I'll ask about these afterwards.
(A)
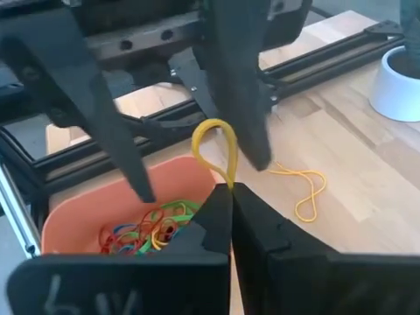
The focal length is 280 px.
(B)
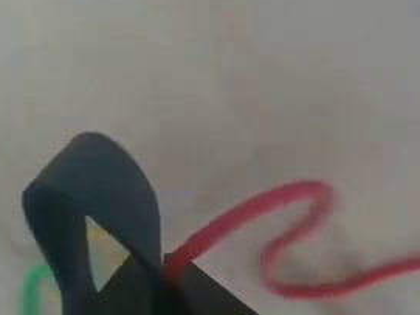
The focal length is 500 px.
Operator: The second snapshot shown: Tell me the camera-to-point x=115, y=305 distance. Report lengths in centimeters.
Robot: 7.3
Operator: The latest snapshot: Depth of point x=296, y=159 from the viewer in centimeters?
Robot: 13.5
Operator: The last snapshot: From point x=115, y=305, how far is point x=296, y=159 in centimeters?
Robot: 7.4
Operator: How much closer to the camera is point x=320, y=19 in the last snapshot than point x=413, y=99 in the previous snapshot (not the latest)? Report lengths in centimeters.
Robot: 29.1
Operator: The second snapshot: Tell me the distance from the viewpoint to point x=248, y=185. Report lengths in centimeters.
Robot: 13.4
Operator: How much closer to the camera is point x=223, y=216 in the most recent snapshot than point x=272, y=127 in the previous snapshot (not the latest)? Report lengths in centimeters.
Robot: 34.4
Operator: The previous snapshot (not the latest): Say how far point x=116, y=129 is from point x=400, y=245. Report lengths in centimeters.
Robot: 35.5
